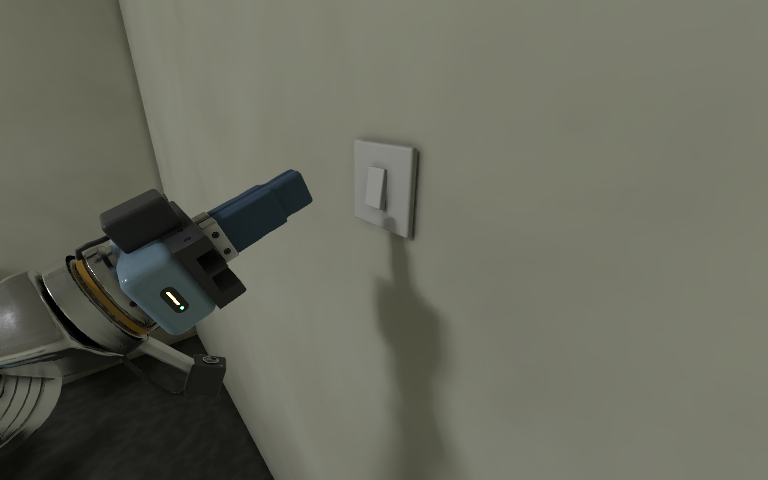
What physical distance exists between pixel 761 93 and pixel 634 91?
46 millimetres

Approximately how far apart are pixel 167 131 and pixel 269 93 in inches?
34.75

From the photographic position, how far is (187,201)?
114.4 centimetres

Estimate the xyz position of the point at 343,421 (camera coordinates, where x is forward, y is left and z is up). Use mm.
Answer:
(555, 70, -313)

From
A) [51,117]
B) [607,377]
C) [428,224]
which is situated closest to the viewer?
[607,377]

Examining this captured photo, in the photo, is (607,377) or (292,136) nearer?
(607,377)

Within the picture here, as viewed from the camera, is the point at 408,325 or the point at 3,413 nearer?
the point at 3,413

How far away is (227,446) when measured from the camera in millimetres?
1243

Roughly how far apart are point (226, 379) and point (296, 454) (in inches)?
29.81

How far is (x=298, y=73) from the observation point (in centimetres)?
40.5

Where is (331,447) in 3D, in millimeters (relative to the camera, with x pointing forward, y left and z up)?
(629, 103, -405)

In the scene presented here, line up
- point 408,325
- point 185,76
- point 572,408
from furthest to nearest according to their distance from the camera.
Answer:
1. point 185,76
2. point 408,325
3. point 572,408

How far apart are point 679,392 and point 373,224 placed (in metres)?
0.27

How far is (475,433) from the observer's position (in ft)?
1.04

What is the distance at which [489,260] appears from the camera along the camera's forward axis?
0.26 metres

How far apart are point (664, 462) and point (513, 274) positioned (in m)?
0.14

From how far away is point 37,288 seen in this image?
0.577 feet

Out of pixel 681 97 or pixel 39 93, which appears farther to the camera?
pixel 39 93

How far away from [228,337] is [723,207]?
4.246ft

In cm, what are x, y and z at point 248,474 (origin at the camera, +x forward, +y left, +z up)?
(115.1, 48.4, -83.8)

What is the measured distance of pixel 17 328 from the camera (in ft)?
0.54

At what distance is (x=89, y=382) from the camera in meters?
1.51

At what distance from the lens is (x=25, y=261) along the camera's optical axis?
1286 mm
